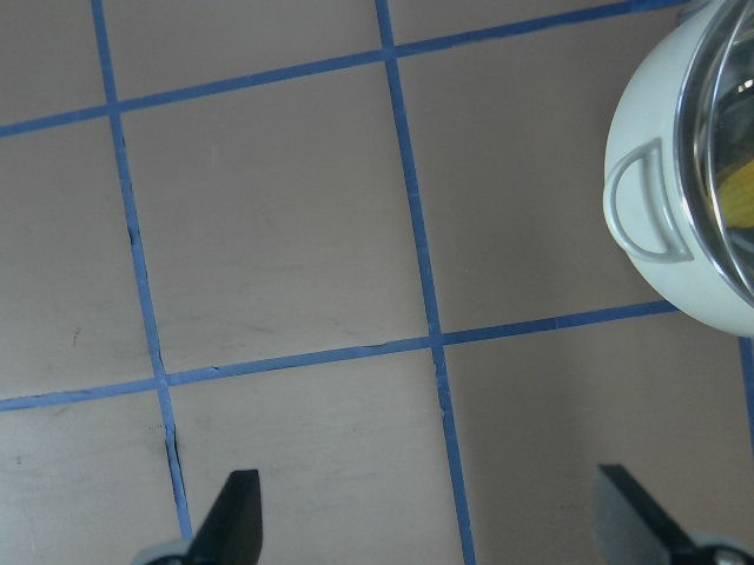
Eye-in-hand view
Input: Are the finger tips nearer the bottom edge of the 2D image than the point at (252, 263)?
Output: Yes
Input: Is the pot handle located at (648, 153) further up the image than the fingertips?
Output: Yes
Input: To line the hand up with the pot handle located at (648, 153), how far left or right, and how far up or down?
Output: Right: 14.4 centimetres, up: 11.7 centimetres
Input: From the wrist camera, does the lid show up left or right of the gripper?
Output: Right
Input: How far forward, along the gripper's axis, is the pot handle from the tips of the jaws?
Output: 17.0 centimetres
